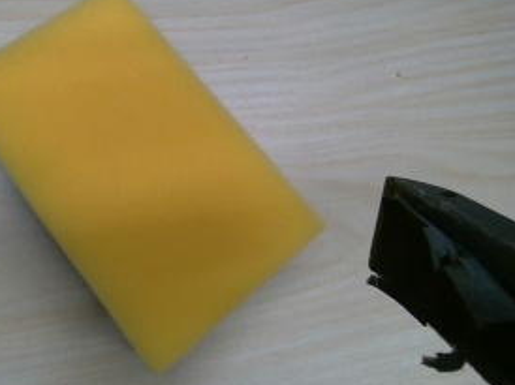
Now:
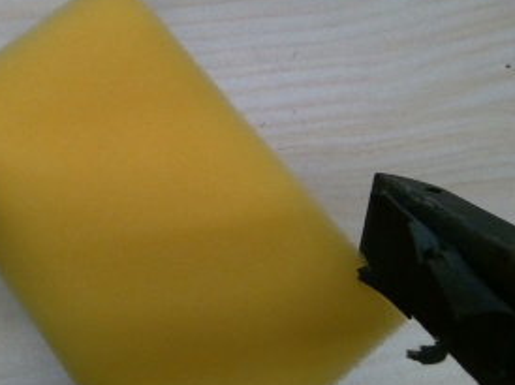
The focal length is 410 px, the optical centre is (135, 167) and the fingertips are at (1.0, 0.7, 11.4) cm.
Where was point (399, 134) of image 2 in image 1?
[323, 119]
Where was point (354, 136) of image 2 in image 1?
[290, 120]
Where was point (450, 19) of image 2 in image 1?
[358, 39]
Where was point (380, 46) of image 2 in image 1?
[308, 55]
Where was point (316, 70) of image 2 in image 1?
[261, 70]
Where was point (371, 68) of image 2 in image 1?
[301, 71]
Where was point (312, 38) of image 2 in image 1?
[259, 46]
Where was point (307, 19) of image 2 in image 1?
[255, 32]
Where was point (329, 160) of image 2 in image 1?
[271, 137]
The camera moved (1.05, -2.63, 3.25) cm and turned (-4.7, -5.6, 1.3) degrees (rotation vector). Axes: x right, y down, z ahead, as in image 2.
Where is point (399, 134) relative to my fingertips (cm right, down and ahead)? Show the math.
Match in image 1: (323, 119)
Lens distortion: small
Without the rotation = (323, 119) rotated by (4.7, 5.6, -1.3) degrees = (375, 76)
Shift in y = 76 - 134 = -58 px
Pixels from centre = 76 - 167 = -91 px
Depth = (focal length × move down - pixels from centre × move ahead) / shift = (410 × (-2.63) - (-91) × 3.25) / (-58) = (-1078.3 - (-295.75)) / (-58) = -782.55 / (-58) = 13.5 cm
Right of the camera = (x - centre x) × depth / focal length = (399 - 135) × 13.5 / 410 = 8.7 cm
Down from the camera = (y - centre y) × depth / focal length = (134 - 167) × 13.5 / 410 = -1.1 cm
From the fingertips = (right, down, depth) - fingertips = (8.7, -1.1, 13.5) - (1.0, 0.7, 11.4) = (7.7, -1.8, 2.1) cm
Would closing now pinch that exact spot? no
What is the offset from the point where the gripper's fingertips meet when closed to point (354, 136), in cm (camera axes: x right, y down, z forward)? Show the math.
Match in image 1: (290, 120)
Lens distortion: small
Without the rotation = (290, 120) rotated by (4.7, 5.6, -1.3) degrees = (339, 78)
Shift in y = 78 - 136 = -58 px
Pixels from centre = 78 - 167 = -89 px
Depth = (focal length × move down - pixels from centre × move ahead) / shift = (410 × (-2.63) - (-89) × 3.25) / (-58) = (-1078.3 - (-289.25)) / (-58) = -789.05 / (-58) = 13.6 cm
Right of the camera = (x - centre x) × depth / focal length = (354 - 135) × 13.6 / 410 = 7.3 cm
Down from the camera = (y - centre y) × depth / focal length = (136 - 167) × 13.6 / 410 = -1.0 cm
From the fingertips = (right, down, depth) - fingertips = (7.3, -1.0, 13.6) - (1.0, 0.7, 11.4) = (6.3, -1.7, 2.2) cm
Would closing now pinch that exact spot? no
